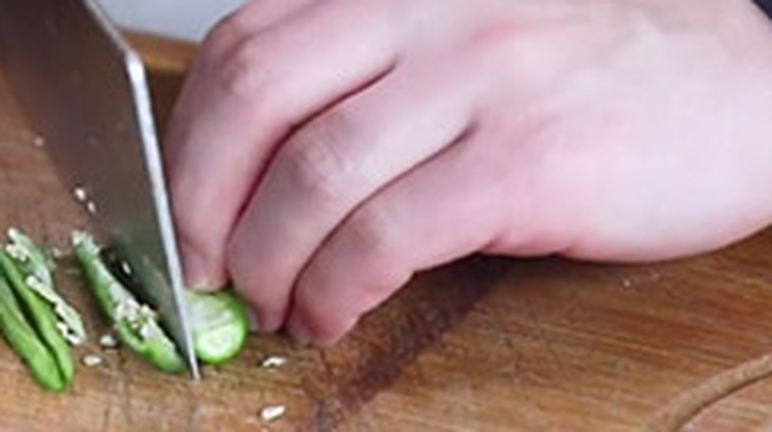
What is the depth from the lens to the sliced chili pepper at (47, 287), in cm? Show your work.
Edge pixels: (9, 229), (85, 341)
Real size across the line of sight ≈ 3.4 cm
Size in pixels = √((85 − 9)² + (341 − 229)²) = 135 px
Focal length ≈ 4520 px
Distance from the camera = focal length × real size / size in pixels = 4520 × 3.4 / 135 = 113.8 cm
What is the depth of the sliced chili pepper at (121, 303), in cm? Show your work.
Edge pixels: (71, 237), (185, 371)
Real size across the line of sight ≈ 4.3 cm
Size in pixels = √((185 − 71)² + (371 − 237)²) = 176 px
Distance from the camera = focal length × real size / size in pixels = 4520 × 4.3 / 176 = 110.4 cm
